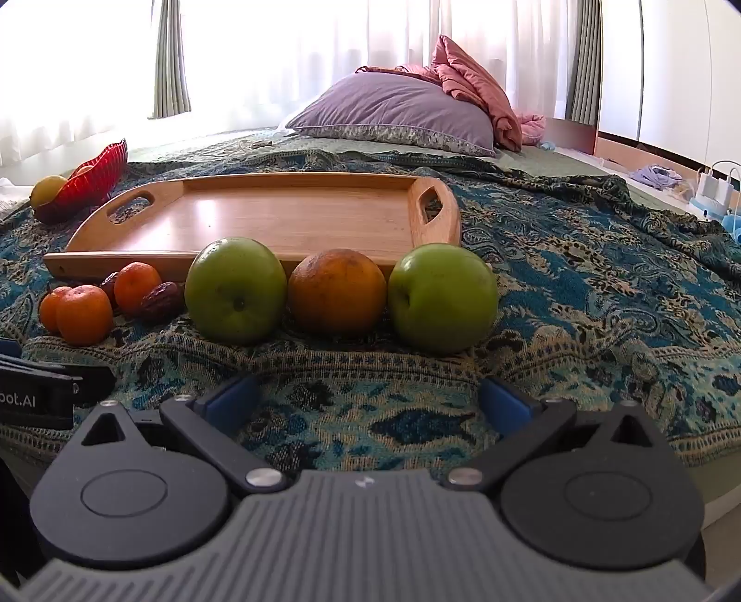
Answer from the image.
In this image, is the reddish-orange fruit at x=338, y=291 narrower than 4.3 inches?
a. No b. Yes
b
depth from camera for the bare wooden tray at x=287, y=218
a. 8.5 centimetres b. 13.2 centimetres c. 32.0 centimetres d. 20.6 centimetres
c
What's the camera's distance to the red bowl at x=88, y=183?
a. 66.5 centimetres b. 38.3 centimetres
b
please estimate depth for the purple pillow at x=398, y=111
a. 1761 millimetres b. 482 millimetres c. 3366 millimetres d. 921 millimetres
d
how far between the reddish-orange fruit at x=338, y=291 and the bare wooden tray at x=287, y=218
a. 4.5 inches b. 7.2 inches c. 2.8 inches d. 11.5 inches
b
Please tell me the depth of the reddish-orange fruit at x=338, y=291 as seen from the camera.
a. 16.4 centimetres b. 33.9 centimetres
a
